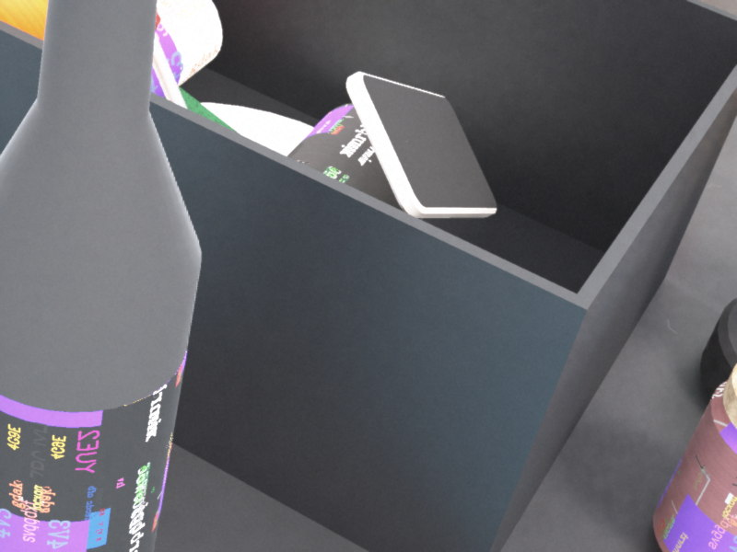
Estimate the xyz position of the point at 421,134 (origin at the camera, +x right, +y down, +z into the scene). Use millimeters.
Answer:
(26, -68, 638)

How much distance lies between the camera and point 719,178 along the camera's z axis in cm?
90.9

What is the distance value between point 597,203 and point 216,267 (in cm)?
31.8

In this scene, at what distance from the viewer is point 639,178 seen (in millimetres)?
769

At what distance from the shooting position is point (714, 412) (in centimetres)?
57.9

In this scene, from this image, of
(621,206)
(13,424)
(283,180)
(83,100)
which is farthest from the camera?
(621,206)

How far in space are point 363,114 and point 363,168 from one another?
0.059 meters

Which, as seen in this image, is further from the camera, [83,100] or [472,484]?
[472,484]

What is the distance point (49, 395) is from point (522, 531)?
0.283 m

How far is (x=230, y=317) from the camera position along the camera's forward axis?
0.555m

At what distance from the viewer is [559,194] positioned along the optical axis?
0.798 meters

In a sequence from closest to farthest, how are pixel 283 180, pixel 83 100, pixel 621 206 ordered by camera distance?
1. pixel 83 100
2. pixel 283 180
3. pixel 621 206

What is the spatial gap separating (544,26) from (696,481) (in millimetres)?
288

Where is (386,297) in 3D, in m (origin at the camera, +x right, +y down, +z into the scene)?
(0.007, 0.008, 0.511)

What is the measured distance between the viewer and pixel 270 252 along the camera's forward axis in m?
0.527

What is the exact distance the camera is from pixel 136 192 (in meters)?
0.383

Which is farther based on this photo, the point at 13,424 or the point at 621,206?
the point at 621,206

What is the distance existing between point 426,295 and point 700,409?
26.9 cm

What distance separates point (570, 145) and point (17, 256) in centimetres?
45.9

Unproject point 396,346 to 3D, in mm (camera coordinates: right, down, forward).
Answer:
(11, 28, 520)

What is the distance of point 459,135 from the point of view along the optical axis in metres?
0.707

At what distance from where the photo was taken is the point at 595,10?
73.2 cm
